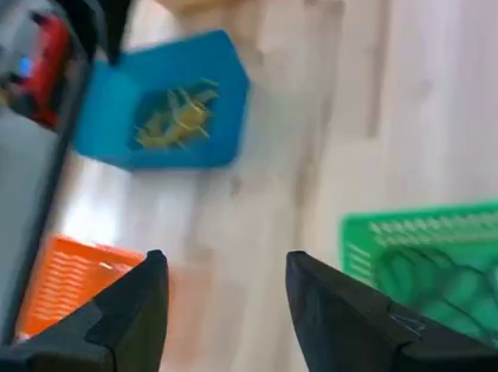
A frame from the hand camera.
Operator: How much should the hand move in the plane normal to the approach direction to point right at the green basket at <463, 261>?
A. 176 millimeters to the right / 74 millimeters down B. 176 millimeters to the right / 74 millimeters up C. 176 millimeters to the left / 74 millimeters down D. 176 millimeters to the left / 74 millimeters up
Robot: A.
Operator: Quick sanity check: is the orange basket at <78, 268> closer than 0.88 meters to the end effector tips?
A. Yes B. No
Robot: A.
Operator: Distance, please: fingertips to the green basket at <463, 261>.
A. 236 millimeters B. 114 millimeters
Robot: A.
